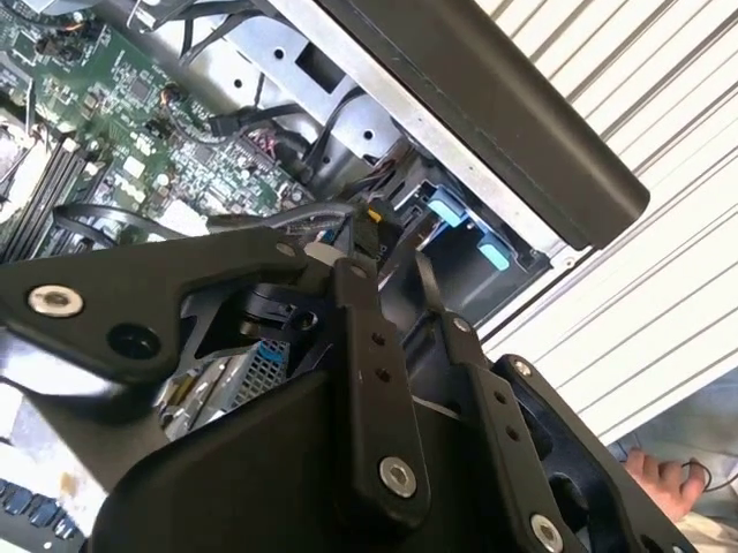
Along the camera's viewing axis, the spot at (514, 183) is 183 millimetres out.
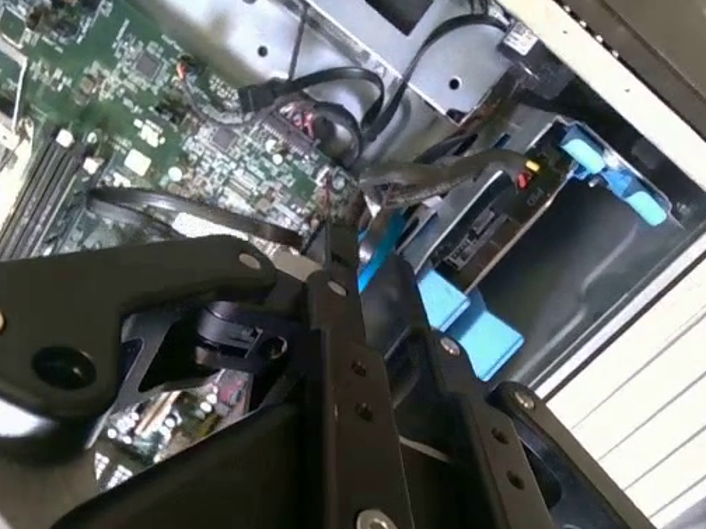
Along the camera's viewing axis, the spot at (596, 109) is 203 millimetres out.
